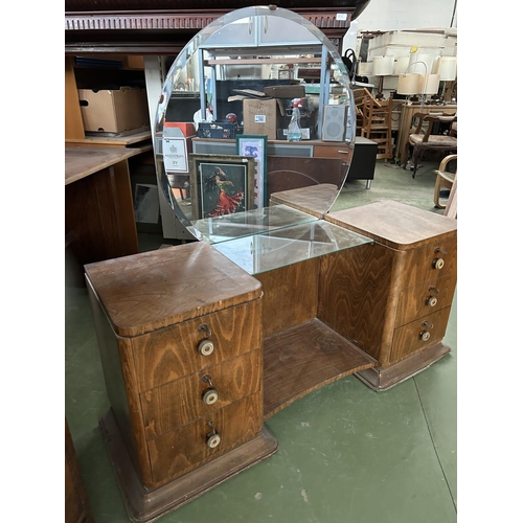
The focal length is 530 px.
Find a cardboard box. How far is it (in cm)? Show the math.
Location: (114, 109)
Edges: (82, 109), (148, 110)
Apparent size = √((148 - 82)² + (110 - 109)²) = 66 px
Real size ≈ 36.8 cm
Distance from the camera = focal length · real size / apparent size = 530 · 36.8 / 66 = 295.5 cm
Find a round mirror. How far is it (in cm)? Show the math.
Location: (255, 123)
Edges: (207, 239), (293, 13)
Apparent size = √((293 - 207)² + (239 - 13)²) = 242 px
Real size ≈ 88.8 cm
Distance from the camera = focal length · real size / apparent size = 530 · 88.8 / 242 = 194.5 cm
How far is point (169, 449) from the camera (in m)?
1.76
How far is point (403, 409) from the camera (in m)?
2.21
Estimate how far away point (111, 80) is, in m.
3.32
